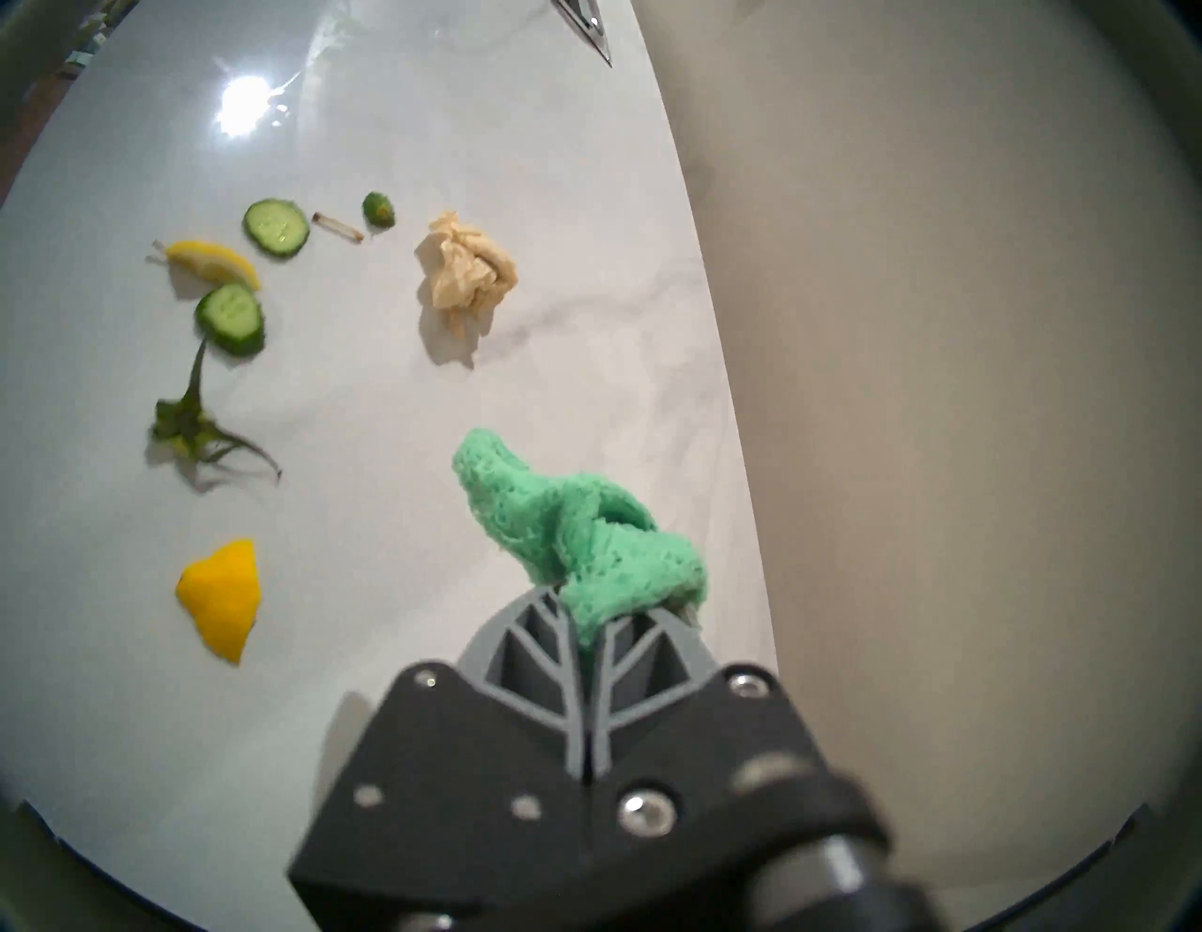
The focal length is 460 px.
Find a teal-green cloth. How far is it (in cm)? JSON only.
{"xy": [582, 535], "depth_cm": 11.0}
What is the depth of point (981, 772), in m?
0.681
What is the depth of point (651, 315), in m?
0.552
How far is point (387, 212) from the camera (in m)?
0.232
